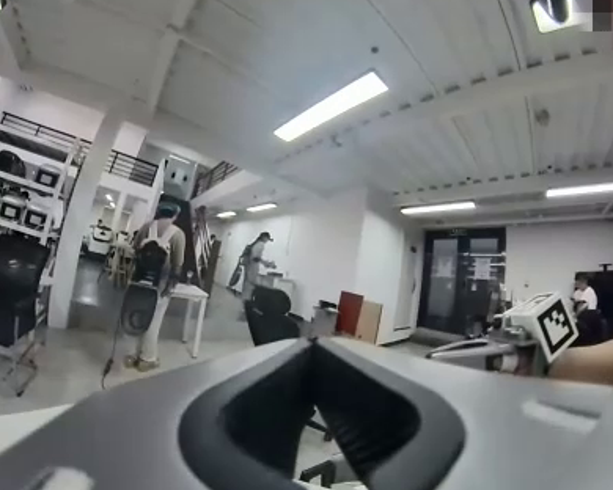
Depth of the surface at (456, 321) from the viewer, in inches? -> It's roughly 179.7 inches from the lens.
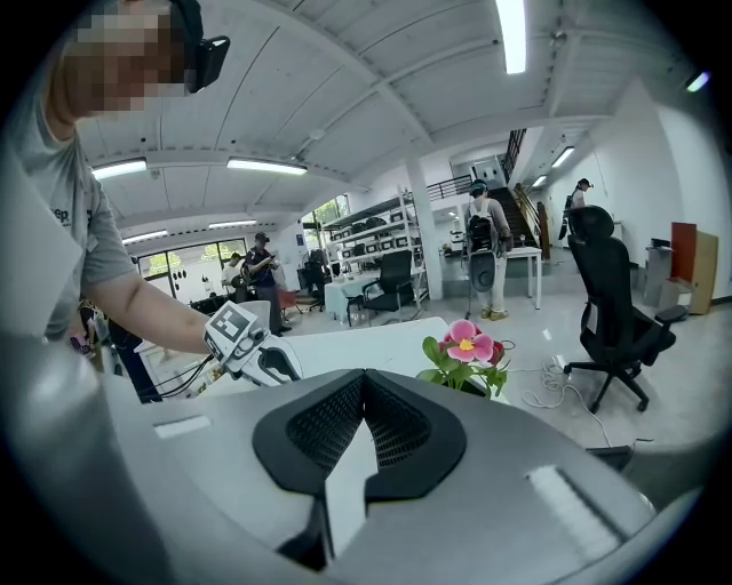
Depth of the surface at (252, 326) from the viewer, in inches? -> It's roughly 10.3 inches from the lens.
